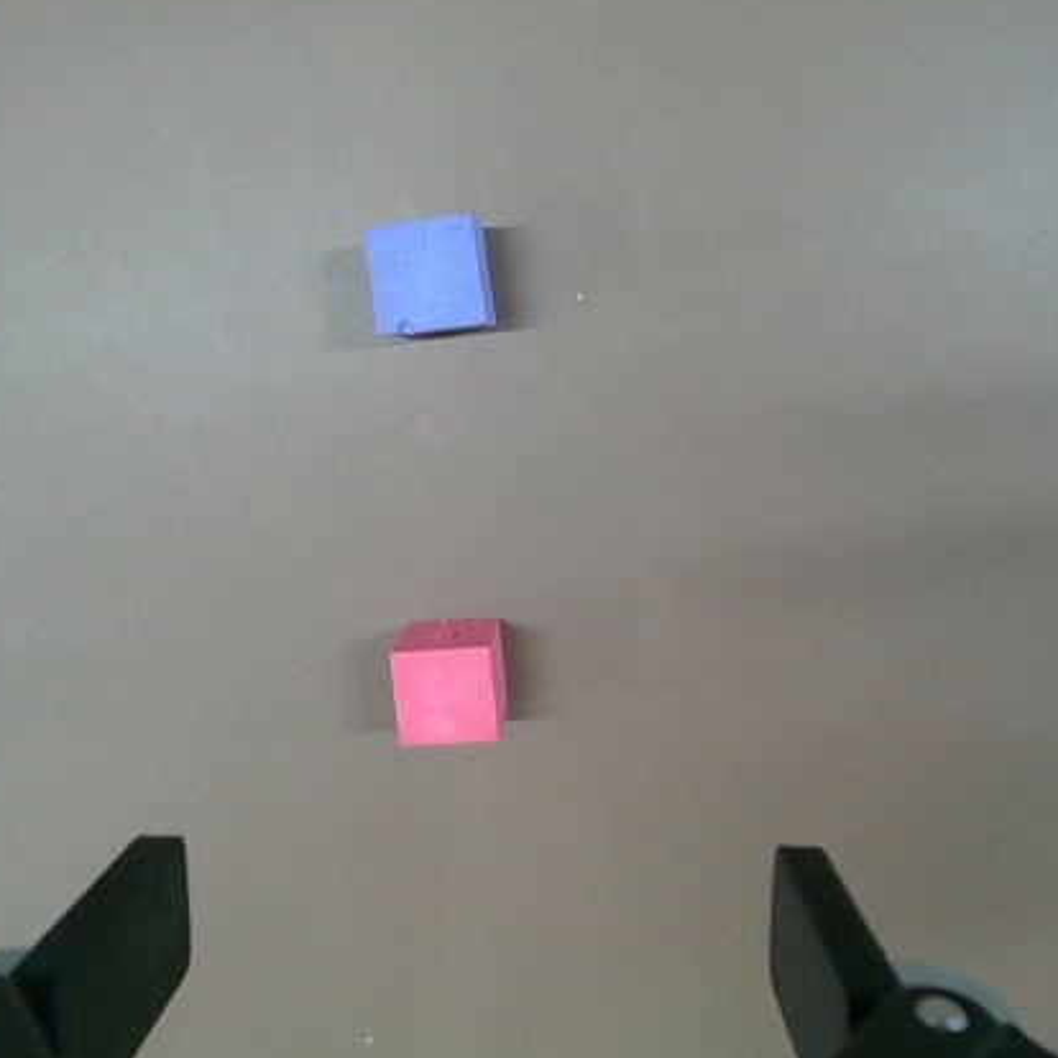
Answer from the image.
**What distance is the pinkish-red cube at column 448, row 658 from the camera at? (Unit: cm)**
58.2 cm

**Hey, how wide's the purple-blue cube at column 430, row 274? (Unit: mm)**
65 mm

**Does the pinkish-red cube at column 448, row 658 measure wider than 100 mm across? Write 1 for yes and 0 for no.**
0

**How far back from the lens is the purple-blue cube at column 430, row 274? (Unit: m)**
0.542 m

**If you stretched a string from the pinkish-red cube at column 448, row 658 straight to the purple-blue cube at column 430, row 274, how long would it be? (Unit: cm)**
21.9 cm

